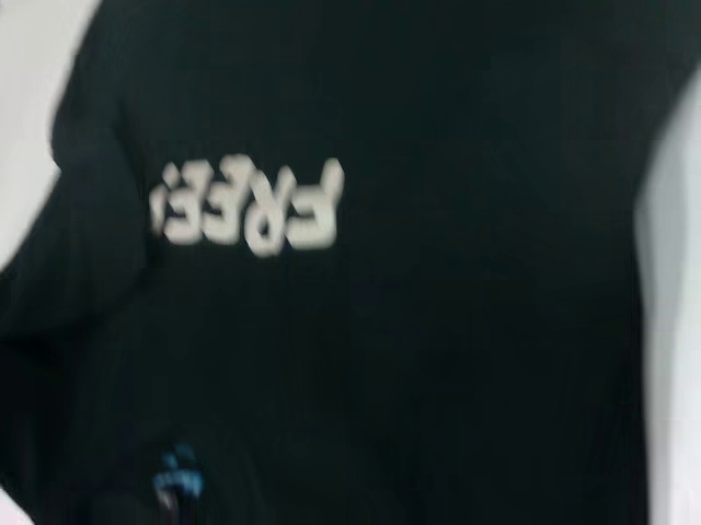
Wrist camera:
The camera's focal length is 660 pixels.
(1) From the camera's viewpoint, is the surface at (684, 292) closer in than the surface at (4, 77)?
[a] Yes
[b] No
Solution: [a]
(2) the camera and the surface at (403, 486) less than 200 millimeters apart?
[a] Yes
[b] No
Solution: [b]
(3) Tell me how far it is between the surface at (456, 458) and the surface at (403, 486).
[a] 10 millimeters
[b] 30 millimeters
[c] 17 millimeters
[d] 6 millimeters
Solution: [b]
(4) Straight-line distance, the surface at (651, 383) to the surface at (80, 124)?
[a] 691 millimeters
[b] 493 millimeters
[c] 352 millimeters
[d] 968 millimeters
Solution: [b]
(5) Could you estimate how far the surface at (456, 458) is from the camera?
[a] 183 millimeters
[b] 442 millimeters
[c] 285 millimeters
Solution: [c]
